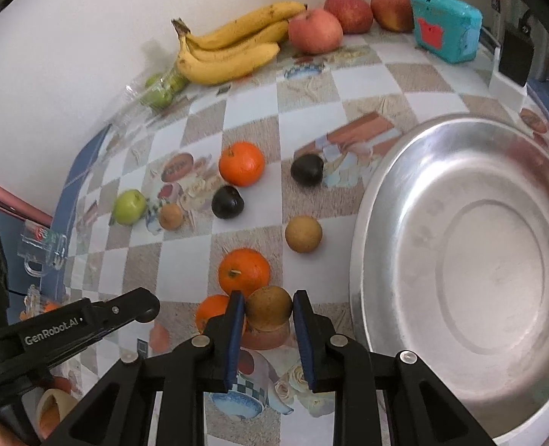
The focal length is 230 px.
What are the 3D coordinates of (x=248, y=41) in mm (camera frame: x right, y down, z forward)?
(-35, -276, 274)

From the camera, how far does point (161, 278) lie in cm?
21.0

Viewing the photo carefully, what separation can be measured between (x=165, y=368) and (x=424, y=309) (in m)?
0.148

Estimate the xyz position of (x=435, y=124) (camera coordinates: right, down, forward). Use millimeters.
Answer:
(117, -73, 128)

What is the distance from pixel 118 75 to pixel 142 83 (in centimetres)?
8.4

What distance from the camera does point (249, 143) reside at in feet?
0.625

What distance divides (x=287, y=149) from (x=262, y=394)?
8.09 inches

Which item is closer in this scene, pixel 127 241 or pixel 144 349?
pixel 144 349

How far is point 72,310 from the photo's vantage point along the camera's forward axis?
0.254 feet

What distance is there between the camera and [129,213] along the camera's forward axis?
0.234 m

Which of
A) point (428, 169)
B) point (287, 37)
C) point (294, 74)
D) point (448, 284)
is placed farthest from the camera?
point (287, 37)

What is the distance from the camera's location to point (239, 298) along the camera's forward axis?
0.369 ft

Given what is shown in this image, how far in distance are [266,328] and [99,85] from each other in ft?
2.110

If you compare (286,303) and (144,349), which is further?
(144,349)

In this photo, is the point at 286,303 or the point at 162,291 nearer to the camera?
the point at 286,303

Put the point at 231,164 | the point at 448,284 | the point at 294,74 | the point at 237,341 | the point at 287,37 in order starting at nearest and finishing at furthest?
the point at 237,341, the point at 448,284, the point at 231,164, the point at 294,74, the point at 287,37

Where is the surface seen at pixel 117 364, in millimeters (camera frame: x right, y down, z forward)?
(-56, 50, 58)

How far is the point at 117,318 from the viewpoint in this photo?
4.75 inches

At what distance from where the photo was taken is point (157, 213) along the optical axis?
247 millimetres

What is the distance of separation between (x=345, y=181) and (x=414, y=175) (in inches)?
2.19

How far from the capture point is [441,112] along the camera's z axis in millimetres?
161

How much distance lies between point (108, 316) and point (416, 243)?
21.2 centimetres

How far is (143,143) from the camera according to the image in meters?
0.320
